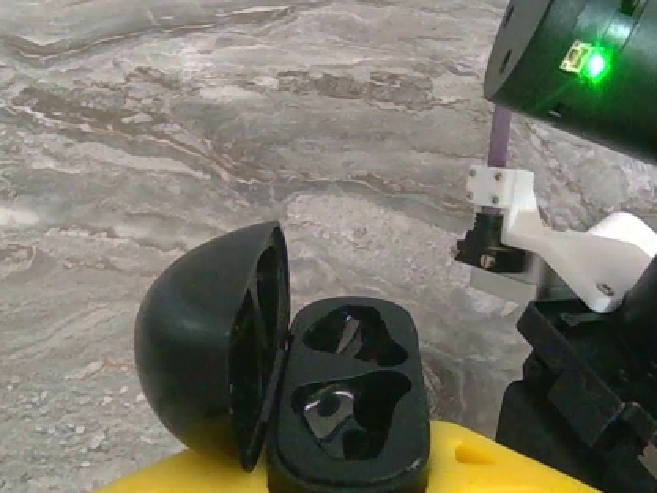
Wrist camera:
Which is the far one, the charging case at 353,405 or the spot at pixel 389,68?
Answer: Comparing the charging case at 353,405 with the spot at pixel 389,68, the object at greater depth is the spot at pixel 389,68.
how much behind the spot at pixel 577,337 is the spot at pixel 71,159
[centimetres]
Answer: In this image, the spot at pixel 71,159 is behind the spot at pixel 577,337 by roughly 13.0 centimeters.
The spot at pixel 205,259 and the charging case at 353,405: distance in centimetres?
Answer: As the crow flies, the spot at pixel 205,259 to the charging case at 353,405 is 2.9 centimeters.
